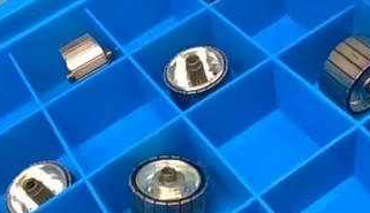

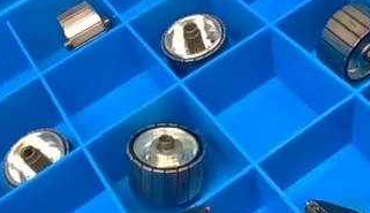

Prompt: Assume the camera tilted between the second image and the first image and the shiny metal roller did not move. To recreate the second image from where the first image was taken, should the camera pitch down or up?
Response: Down

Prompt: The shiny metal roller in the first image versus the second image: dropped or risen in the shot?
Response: Dropped

